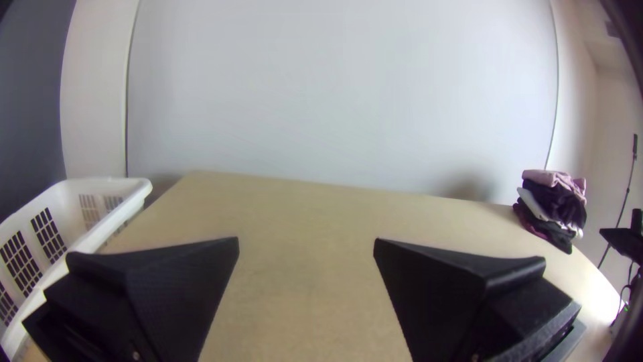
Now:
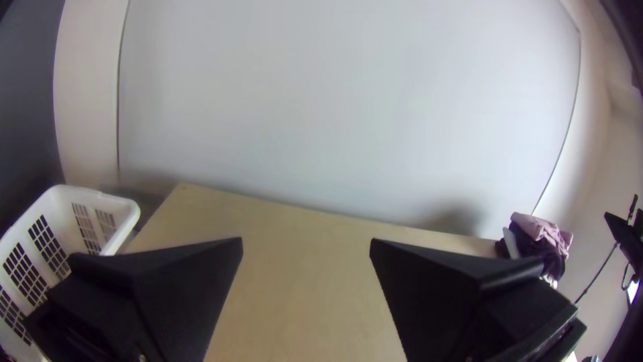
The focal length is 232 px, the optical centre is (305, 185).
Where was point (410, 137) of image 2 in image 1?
[411, 107]
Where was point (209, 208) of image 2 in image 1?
[223, 184]
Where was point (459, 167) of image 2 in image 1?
[463, 135]
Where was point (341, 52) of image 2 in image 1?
[336, 34]
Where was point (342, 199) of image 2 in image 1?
[355, 177]
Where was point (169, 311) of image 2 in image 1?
on the gripper
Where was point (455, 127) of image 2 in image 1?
[452, 95]
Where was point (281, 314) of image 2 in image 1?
[312, 263]
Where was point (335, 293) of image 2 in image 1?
[366, 242]
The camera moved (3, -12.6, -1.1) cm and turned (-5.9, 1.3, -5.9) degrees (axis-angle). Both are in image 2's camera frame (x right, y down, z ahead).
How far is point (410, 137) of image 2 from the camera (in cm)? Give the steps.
Match in image 1: (411, 107)
Lens distortion: too large to triangulate
Estimated depth ≈ 61.1 cm
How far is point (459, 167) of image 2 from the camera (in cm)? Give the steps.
Match in image 1: (463, 135)
Lens distortion: too large to triangulate
Estimated depth ≈ 65.6 cm
